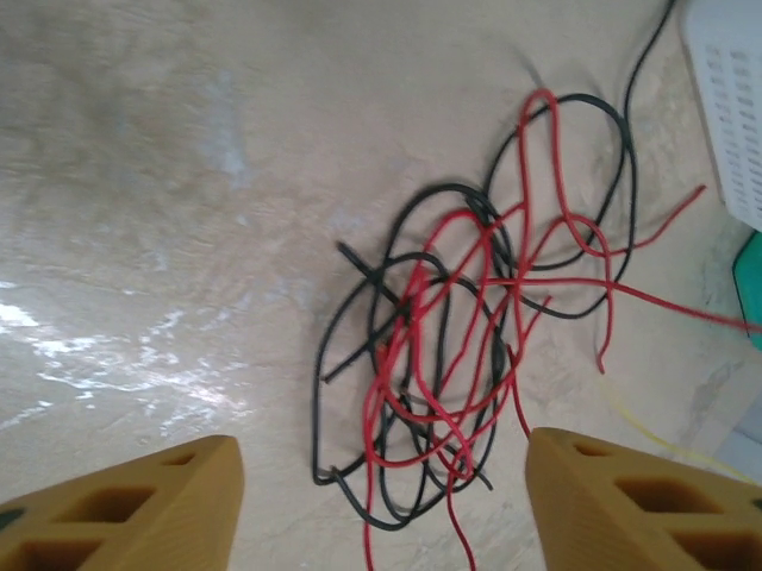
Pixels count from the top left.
Should a person facing the camera turn right to look at the teal basket located at (747, 267)?
=> no
When adding a border on one side to centre the white basket located at (720, 29), which side gets the border, right or left?
=> right
